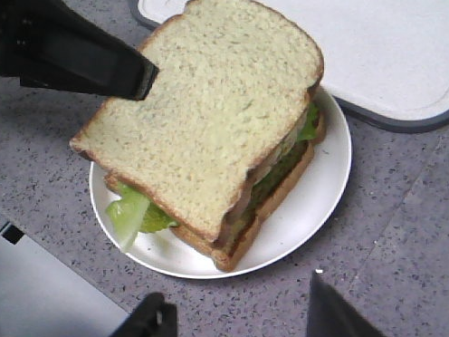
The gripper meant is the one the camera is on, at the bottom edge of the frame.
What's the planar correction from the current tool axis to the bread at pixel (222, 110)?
Left: 1cm, then up: 3cm.
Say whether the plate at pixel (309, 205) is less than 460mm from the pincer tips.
yes
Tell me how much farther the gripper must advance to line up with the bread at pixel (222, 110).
Approximately 16cm.
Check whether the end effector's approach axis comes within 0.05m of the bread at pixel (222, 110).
yes
